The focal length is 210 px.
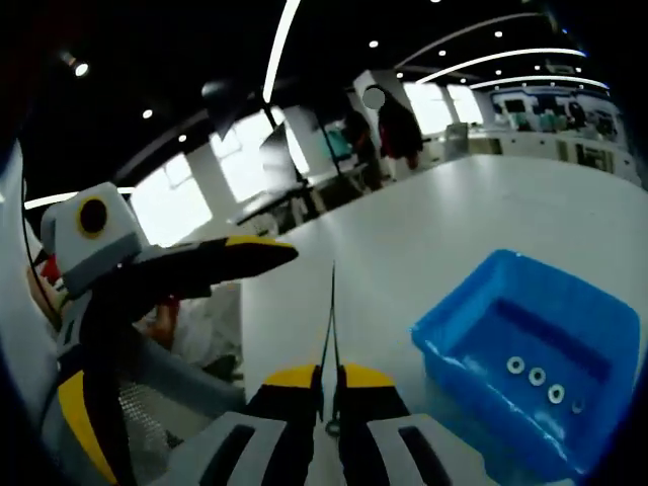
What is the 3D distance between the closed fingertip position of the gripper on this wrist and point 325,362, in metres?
0.076

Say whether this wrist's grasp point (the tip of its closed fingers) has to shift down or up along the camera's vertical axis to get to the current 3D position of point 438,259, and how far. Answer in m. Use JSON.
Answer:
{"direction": "up", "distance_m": 0.061}

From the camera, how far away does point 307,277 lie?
360 mm

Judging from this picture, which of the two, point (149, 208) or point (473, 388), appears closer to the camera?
point (473, 388)

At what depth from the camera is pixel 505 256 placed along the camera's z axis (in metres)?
0.138

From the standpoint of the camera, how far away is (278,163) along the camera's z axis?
731 millimetres

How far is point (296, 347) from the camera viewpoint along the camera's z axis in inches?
8.81

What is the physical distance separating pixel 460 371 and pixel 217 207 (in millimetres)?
3999

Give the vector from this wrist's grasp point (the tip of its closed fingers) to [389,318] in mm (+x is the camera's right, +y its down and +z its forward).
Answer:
(61, 0, 87)

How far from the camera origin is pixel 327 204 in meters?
2.554

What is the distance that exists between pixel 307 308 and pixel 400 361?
15.3 centimetres

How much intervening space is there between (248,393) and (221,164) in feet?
12.879

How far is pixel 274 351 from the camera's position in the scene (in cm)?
22.9

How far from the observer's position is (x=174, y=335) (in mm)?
681

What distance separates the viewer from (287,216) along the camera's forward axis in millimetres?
2025

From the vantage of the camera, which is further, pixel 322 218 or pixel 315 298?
pixel 322 218

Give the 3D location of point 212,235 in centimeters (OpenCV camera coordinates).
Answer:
(-209.5, -43.5, 351.8)

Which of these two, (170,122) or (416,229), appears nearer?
(416,229)

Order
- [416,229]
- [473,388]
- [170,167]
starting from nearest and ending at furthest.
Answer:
1. [473,388]
2. [416,229]
3. [170,167]

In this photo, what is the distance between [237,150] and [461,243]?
3.904 meters

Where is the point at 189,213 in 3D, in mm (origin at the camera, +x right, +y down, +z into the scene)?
(-2465, -831, 3242)

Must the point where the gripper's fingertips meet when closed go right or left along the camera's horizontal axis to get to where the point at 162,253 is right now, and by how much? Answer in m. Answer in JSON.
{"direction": "left", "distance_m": 0.121}

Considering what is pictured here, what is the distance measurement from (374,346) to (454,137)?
1846mm

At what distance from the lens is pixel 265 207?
65.9 cm

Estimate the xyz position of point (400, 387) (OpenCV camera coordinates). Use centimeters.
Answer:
(5.8, 10.1, 14.0)

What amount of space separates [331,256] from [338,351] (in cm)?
22.0

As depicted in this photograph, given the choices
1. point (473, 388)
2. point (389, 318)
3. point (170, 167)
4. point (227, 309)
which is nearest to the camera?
point (473, 388)
